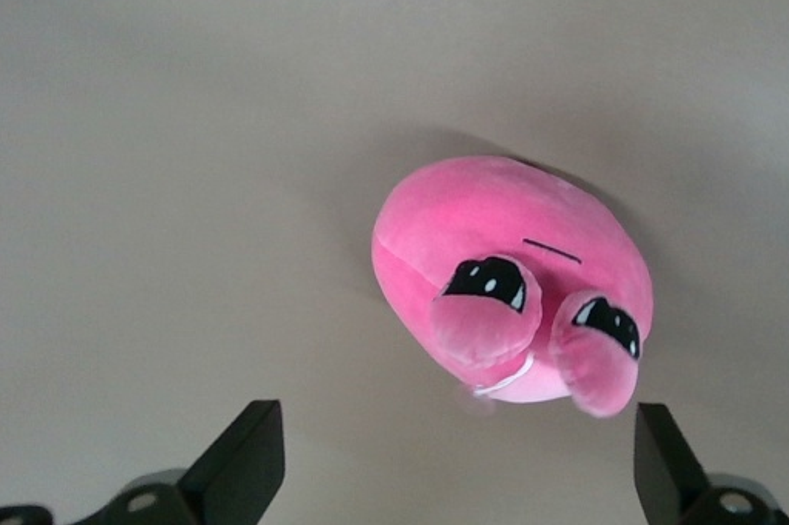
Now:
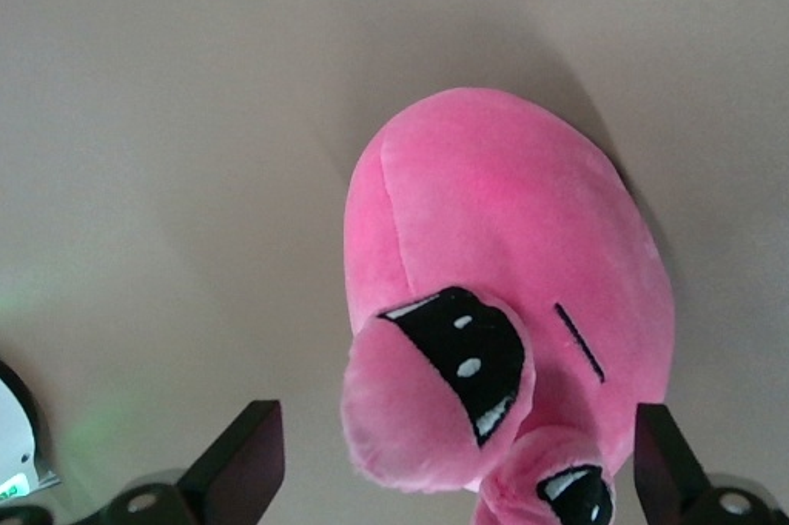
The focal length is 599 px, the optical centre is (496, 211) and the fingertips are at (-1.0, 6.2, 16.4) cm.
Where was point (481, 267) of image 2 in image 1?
[469, 249]
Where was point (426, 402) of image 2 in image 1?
[478, 310]
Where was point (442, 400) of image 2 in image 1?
[485, 303]
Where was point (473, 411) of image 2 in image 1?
[505, 300]
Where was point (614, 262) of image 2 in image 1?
[539, 199]
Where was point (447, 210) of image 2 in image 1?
[434, 238]
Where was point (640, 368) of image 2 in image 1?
[600, 244]
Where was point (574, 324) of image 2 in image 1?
[540, 242]
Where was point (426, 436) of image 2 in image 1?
[488, 323]
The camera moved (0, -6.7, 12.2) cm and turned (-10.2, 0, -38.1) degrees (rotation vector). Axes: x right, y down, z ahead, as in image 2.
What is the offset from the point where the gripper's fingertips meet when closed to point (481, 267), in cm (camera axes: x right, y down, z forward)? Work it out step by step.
Same point in image 1: (469, 249)
Lens distortion: small
With the camera's turn undone = (469, 249) rotated by (10.2, 0, 38.1) degrees = (485, 125)
Disparity in y = 125 - 267 = -142 px
Pixels from centre = 125 - 211 = -86 px
Depth = (focal length * move down - pixels from centre * move ahead) / disparity = (599 * (-6.7) - (-86) * 12.2) / (-142) = (-4013.3 - (-1049.2)) / (-142) = -2964.1 / (-142) = 20.9 cm
Right of the camera = (x - centre x) * depth / focal length = (481 - 496) * 20.9 / 599 = -0.5 cm
Down from the camera = (y - centre y) * depth / focal length = (267 - 211) * 20.9 / 599 = 2.0 cm
Offset = (right, down, depth) - fingertips = (-0.5, 2.0, 20.9) - (-1.0, 6.2, 16.4) = (0.5, -4.2, 4.5) cm
Between the fingers? no
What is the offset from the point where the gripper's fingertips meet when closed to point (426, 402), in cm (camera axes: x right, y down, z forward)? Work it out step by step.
Same point in image 1: (478, 310)
Lens distortion: small
With the camera's turn undone = (478, 310) rotated by (10.2, 0, 38.1) degrees = (456, 178)
Disparity in y = 178 - 402 = -224 px
Pixels from centre = 178 - 211 = -33 px
Depth = (focal length * move down - pixels from centre * move ahead) / disparity = (599 * (-6.7) - (-33) * 12.2) / (-224) = (-4013.3 - (-402.6)) / (-224) = -3610.7 / (-224) = 16.1 cm
Right of the camera = (x - centre x) * depth / focal length = (426 - 496) * 16.1 / 599 = -1.9 cm
Down from the camera = (y - centre y) * depth / focal length = (402 - 211) * 16.1 / 599 = 5.1 cm
Offset = (right, down, depth) - fingertips = (-1.9, 5.1, 16.1) - (-1.0, 6.2, 16.4) = (-0.9, -1.1, -0.3) cm
Between the fingers? maybe
